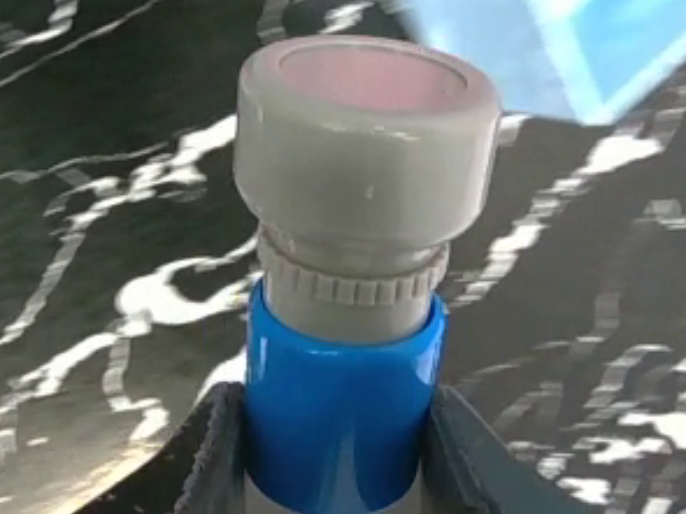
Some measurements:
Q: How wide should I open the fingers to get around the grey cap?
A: ~2.9 centimeters
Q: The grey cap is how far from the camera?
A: ~9.9 centimeters
